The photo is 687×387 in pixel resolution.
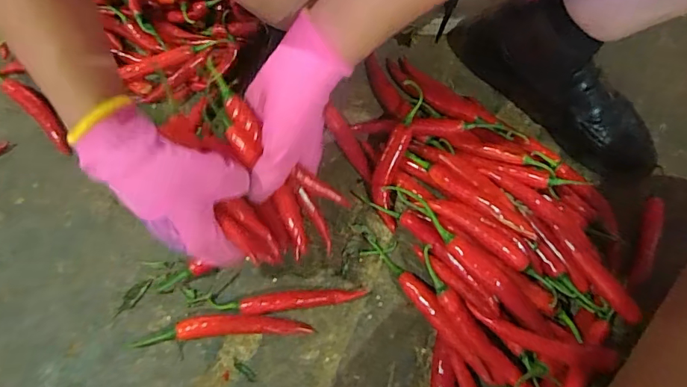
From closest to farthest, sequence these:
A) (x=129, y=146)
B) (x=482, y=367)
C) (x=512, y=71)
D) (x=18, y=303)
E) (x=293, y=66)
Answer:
(x=129, y=146) → (x=293, y=66) → (x=482, y=367) → (x=18, y=303) → (x=512, y=71)

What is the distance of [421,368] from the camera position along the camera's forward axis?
46.1 centimetres

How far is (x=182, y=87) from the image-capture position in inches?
21.70

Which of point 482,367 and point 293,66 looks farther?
point 482,367

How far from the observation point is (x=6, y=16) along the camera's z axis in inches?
11.50

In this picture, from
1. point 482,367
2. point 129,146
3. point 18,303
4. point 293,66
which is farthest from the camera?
point 18,303

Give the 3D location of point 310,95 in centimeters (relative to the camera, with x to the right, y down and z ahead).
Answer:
(-2.6, -7.7, 36.9)

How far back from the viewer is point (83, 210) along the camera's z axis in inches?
20.31

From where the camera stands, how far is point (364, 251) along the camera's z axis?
1.632 feet

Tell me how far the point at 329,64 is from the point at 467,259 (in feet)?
0.701

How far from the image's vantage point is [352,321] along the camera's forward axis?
0.476 metres

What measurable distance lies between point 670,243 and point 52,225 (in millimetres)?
661

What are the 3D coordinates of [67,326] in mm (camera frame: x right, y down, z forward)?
(-279, 134, 472)

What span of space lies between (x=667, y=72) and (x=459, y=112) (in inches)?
11.45

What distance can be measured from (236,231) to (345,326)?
173 millimetres

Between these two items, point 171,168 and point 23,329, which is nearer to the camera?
point 171,168

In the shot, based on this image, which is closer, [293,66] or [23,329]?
[293,66]

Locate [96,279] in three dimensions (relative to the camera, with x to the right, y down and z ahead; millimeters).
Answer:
(-259, 90, 488)

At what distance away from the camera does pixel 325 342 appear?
18.38 inches

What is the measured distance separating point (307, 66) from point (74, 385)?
37.2cm

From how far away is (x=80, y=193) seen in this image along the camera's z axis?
52.1cm

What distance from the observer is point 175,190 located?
0.328 meters

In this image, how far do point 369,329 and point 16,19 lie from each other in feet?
1.261
